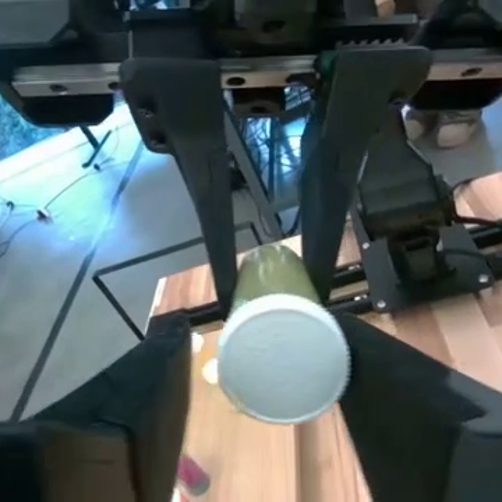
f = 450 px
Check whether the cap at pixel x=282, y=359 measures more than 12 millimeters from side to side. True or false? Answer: true
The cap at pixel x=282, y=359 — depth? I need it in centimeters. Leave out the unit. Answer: 8.6
